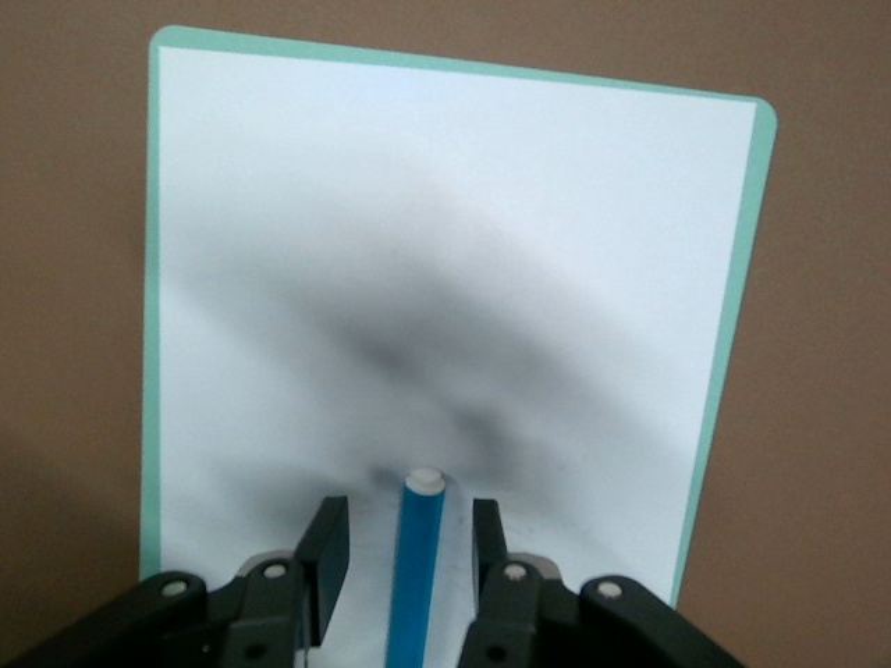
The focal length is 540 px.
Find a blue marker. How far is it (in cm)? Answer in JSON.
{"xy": [425, 486], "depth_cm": 20.6}
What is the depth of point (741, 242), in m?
0.197
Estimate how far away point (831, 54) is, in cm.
18.8
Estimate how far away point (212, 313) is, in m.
0.203
